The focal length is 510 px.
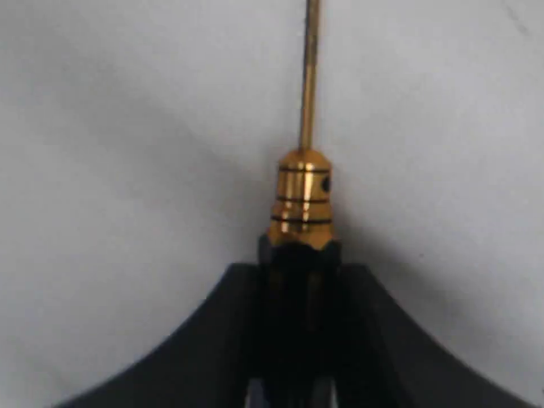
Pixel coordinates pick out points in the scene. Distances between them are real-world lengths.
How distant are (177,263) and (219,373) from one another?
0.07 metres

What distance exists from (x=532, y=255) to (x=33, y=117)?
13.1 cm

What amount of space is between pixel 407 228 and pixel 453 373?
0.188 ft

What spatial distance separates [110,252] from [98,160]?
2.4 centimetres

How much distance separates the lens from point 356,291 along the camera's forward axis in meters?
0.10

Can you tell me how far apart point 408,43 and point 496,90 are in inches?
0.94

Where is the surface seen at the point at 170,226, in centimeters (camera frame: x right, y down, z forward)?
(-2.6, 0.6, 13.3)

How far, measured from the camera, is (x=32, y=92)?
131mm

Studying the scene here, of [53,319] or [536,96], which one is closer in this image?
[536,96]

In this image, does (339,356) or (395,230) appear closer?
(339,356)

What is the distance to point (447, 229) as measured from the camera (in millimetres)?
126

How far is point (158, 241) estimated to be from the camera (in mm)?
134

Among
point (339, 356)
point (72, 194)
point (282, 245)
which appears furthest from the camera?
point (72, 194)

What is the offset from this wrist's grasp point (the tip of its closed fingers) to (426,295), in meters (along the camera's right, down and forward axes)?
(0.033, 0.000, 0.007)

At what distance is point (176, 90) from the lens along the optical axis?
0.414ft

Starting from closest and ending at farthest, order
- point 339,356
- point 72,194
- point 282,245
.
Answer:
1. point 339,356
2. point 282,245
3. point 72,194

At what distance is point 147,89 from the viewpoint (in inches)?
5.01

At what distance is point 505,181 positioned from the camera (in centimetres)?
12.2

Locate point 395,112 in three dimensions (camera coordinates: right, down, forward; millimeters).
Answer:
(30, -22, 122)

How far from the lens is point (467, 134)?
4.78 inches

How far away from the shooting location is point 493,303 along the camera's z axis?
0.418 ft

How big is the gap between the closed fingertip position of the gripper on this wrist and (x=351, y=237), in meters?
0.02

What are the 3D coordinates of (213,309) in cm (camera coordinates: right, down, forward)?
(-1.1, 1.9, 9.3)

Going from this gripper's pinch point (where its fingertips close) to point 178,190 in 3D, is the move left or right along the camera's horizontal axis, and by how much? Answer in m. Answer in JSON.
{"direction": "left", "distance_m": 0.030}

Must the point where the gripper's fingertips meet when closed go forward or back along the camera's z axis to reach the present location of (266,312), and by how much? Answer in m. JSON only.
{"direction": "back", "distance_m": 0.029}

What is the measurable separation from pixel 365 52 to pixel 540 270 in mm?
69

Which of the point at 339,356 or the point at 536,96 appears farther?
the point at 536,96
